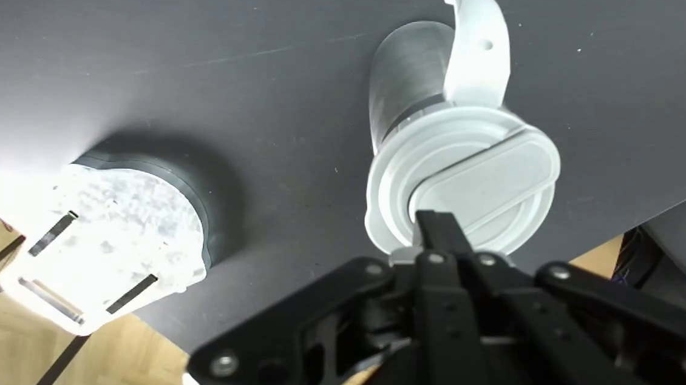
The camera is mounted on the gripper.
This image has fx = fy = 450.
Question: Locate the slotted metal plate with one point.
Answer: (121, 232)

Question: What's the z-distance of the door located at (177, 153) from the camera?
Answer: I don't see any door in this image.

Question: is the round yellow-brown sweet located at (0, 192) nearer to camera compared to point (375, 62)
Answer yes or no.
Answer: I can't spot any round yellow-brown sweet.

